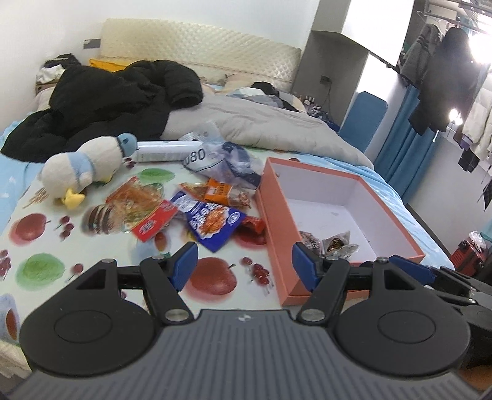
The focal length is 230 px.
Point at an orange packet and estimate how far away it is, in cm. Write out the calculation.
Position in the image: (221, 193)
Opposite edges: (207, 189), (249, 199)
Apparent span = sqrt((249 - 207)**2 + (199 - 189)**2) = 43 px
Real span ~ 10.3 cm
Distance = focal length * real span / apparent span = 230 * 10.3 / 43 = 55.1 cm
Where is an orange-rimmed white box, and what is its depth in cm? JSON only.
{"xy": [298, 196], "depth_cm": 64.0}
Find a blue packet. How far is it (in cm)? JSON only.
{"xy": [212, 222], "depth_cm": 46.8}
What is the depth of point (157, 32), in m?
1.436
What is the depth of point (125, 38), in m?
1.374
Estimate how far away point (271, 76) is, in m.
1.906
